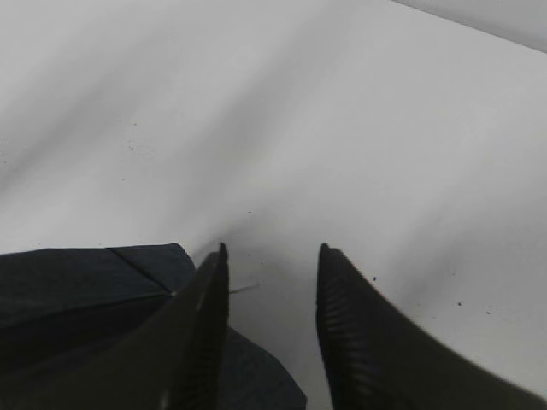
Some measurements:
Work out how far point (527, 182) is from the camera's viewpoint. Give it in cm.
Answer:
Somewhere near 25.1 cm.
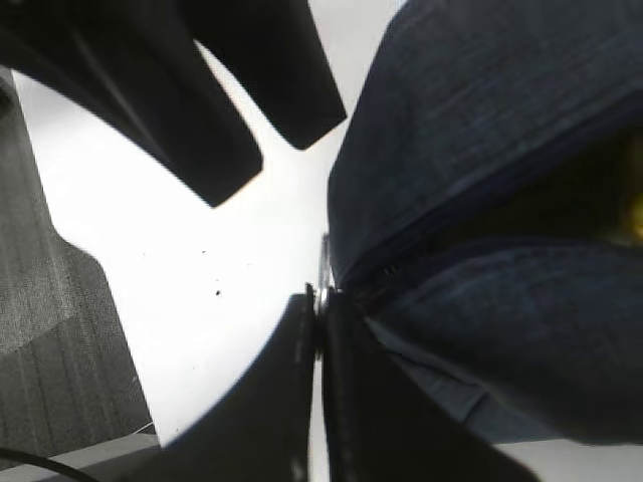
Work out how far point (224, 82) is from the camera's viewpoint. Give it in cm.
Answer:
Somewhere near 41.3 cm.
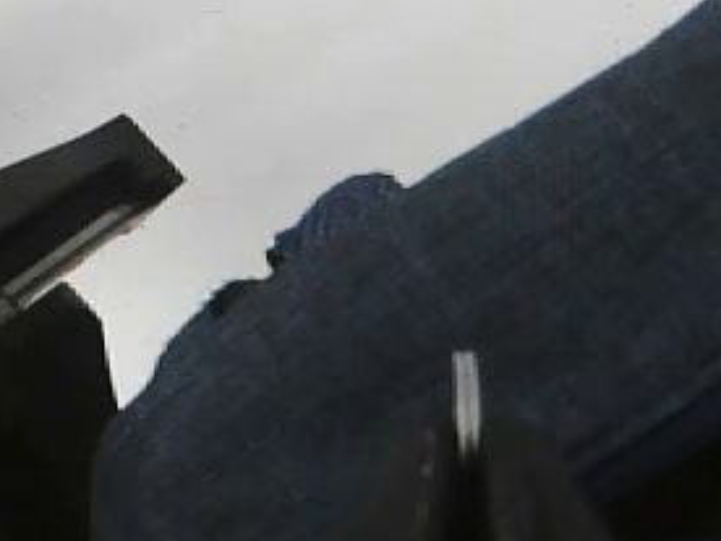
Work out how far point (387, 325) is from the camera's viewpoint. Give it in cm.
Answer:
Somewhere near 13.3 cm.
